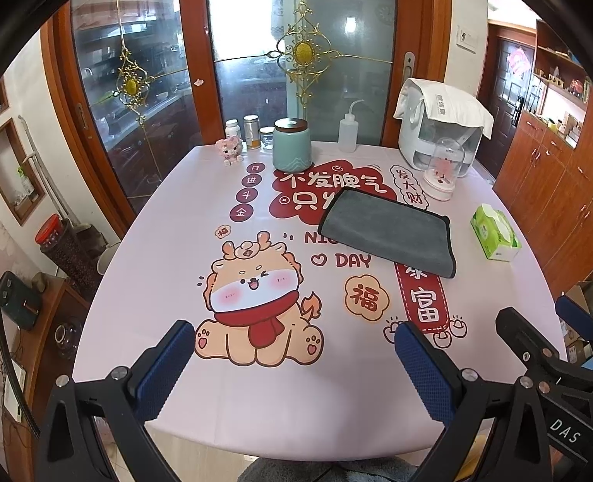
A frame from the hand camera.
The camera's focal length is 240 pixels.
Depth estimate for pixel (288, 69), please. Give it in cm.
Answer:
64.7 cm
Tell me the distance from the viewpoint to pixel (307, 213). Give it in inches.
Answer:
21.3 in
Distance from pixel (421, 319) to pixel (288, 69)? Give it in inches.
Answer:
31.6 in
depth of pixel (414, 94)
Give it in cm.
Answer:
55.1 cm
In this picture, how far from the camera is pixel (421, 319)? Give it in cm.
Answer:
36.2 cm
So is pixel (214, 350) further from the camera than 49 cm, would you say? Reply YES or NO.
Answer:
NO
